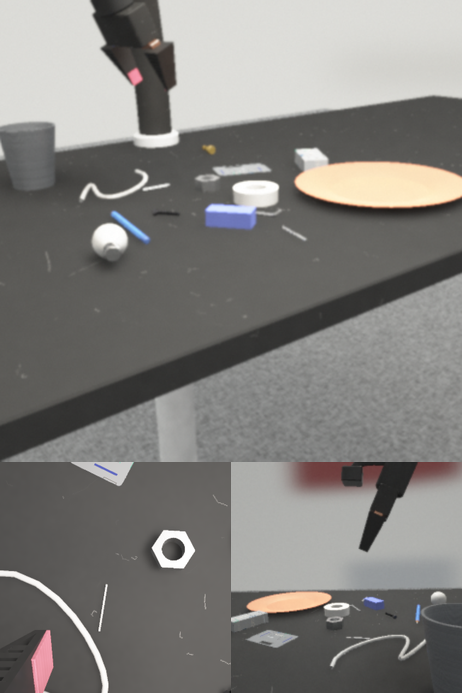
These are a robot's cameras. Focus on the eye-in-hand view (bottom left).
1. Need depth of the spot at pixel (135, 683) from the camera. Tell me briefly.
Looks like 25.7 cm.
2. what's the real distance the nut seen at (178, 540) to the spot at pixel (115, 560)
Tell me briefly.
roughly 5.9 cm
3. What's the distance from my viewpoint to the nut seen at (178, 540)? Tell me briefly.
25.6 cm.
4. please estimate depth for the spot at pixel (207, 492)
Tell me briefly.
It's roughly 27.1 cm from the lens.
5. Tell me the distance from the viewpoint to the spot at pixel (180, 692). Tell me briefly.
Its depth is about 25.4 cm.
